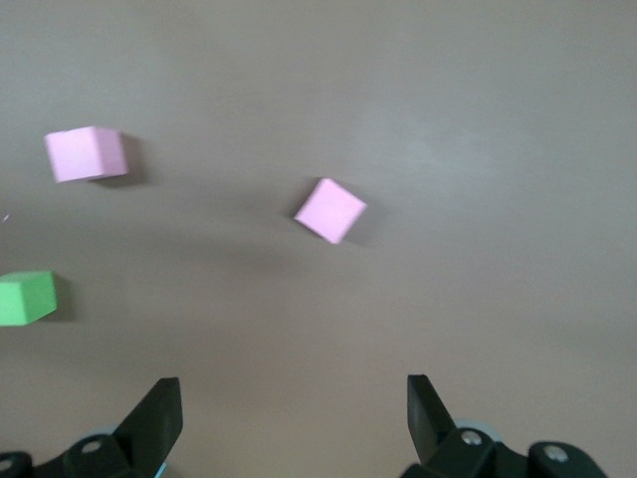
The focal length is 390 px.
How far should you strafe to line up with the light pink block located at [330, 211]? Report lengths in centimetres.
2.6 right
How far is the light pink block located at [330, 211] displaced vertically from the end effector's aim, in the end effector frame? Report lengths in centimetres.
5.9 up
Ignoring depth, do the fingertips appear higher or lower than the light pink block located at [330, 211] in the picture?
lower
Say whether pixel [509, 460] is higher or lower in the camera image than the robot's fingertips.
lower
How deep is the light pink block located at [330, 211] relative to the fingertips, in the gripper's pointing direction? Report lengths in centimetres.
32.3
